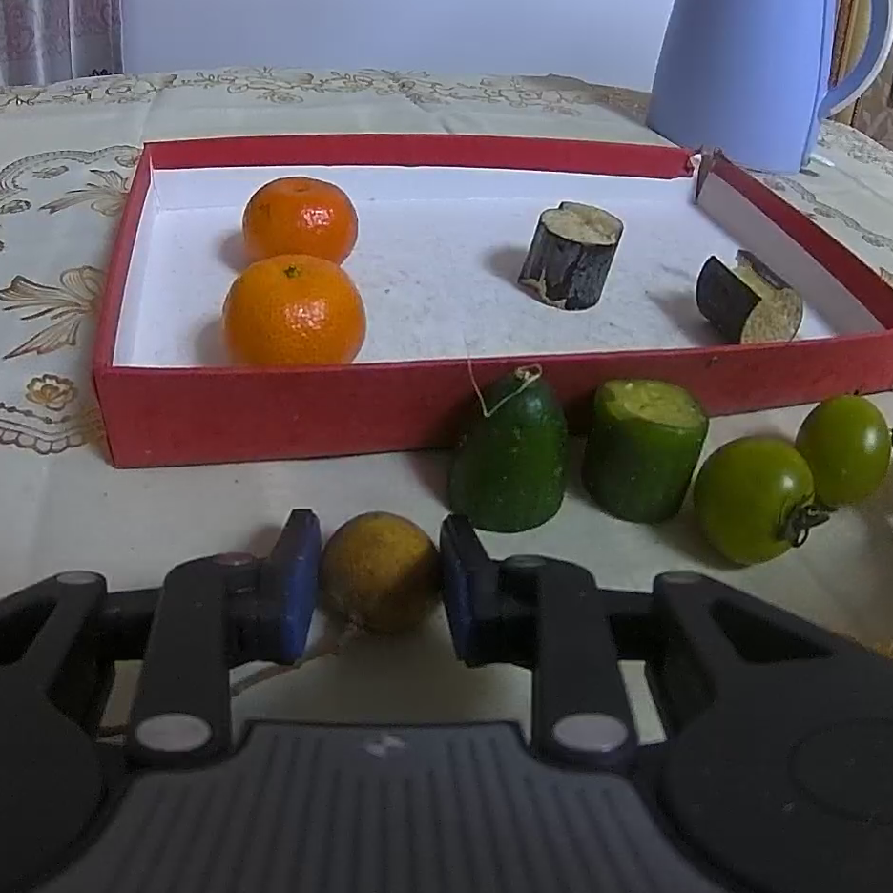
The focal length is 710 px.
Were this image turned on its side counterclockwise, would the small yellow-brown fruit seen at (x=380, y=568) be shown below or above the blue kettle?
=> below
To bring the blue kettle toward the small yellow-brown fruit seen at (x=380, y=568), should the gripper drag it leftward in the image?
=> yes
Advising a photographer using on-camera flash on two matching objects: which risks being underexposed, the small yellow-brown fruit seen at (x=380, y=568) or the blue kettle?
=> the blue kettle
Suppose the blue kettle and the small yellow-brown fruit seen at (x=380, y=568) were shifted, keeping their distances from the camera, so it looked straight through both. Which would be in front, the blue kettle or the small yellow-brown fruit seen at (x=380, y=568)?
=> the small yellow-brown fruit
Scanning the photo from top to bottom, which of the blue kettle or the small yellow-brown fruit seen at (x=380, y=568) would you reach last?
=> the small yellow-brown fruit
